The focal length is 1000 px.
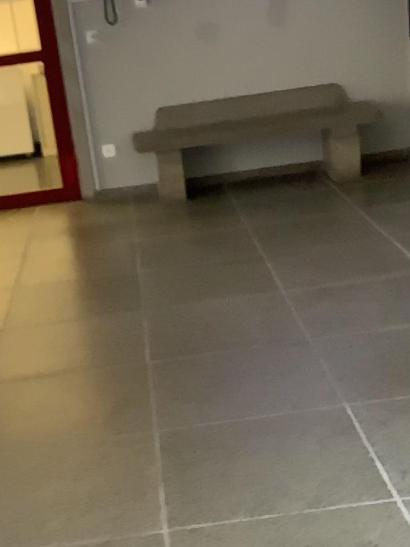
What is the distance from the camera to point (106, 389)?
3956 mm

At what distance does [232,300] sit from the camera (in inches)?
190

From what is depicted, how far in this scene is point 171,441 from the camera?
3465mm

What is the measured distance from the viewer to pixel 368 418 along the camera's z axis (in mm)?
3482

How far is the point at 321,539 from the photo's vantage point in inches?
110
